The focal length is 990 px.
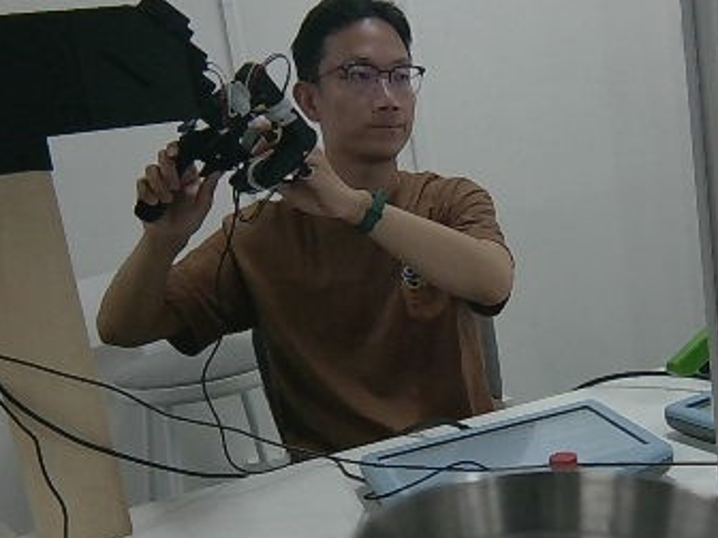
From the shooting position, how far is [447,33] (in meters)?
2.585

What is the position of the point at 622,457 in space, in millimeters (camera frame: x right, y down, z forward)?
(265, 190, 971)

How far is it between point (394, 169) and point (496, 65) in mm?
1165

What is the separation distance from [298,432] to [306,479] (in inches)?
18.14

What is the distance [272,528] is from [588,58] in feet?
6.662

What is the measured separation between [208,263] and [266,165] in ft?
1.392

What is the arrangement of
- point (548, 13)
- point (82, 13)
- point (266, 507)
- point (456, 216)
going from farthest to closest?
point (548, 13)
point (456, 216)
point (266, 507)
point (82, 13)

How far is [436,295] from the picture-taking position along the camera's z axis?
156.9 centimetres

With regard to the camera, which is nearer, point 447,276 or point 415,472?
point 415,472

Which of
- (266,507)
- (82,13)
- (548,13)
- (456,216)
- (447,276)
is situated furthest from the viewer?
(548,13)

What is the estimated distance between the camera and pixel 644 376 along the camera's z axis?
1329 millimetres

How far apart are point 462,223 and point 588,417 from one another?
0.501 m

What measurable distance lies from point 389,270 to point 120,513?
2.078 feet

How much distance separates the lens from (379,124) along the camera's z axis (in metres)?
1.500

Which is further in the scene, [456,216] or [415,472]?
[456,216]

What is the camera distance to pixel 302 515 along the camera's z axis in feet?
3.476

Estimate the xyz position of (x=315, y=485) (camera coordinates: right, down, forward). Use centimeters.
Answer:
(-5.1, 25.0, 114.4)

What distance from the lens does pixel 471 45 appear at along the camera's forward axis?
261.1 cm

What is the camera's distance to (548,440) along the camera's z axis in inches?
42.00

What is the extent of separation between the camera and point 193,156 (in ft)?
3.920

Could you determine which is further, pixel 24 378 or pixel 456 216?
pixel 456 216

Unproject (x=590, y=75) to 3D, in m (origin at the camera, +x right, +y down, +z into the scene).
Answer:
(0.640, -0.535, 2.739)

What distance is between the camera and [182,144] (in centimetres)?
118.7
